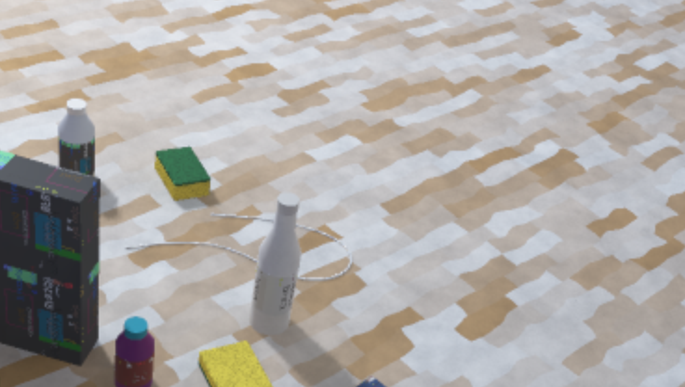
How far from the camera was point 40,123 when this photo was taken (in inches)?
70.99

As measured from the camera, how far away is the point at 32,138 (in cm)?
176.4

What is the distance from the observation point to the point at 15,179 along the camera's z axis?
3.990 ft

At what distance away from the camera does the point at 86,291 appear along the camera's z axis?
4.284 feet

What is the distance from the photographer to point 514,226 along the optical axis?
5.874ft

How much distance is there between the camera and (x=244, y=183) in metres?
1.761

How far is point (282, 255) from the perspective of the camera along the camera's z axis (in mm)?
1387

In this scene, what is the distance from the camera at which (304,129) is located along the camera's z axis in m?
1.930
